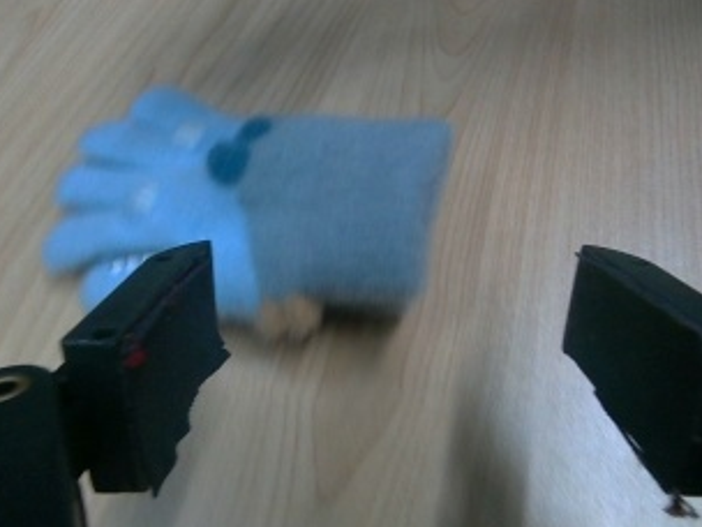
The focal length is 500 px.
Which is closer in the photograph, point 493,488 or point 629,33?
point 493,488

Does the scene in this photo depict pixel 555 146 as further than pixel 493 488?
Yes

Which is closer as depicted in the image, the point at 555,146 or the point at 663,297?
the point at 663,297

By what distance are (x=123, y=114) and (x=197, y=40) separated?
53mm

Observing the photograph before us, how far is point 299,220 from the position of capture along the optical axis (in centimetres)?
13.6

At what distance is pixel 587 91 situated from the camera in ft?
0.619

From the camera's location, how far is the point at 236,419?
0.138m

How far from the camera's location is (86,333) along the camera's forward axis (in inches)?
2.69

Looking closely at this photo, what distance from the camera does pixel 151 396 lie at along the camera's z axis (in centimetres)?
7.3

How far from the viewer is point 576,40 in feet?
0.672

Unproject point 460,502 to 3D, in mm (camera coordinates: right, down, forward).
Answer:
(26, 58, 121)

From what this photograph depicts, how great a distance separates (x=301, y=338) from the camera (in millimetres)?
148

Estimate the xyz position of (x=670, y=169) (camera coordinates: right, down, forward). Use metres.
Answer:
(0.106, -0.031, 0.166)

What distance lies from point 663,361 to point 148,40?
0.821 ft

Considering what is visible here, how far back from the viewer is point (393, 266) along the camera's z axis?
127 millimetres

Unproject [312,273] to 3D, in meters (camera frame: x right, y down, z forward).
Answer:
(-0.010, 0.003, 0.134)

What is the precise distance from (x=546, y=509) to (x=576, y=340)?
50mm

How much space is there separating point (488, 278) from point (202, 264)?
9.2cm

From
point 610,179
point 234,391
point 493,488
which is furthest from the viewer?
point 610,179

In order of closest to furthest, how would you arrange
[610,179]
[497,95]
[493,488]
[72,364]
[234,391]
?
[72,364] < [493,488] < [234,391] < [610,179] < [497,95]

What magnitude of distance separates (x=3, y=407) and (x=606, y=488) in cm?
12.4

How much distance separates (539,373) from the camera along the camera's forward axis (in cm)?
13.6

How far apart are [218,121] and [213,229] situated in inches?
1.88
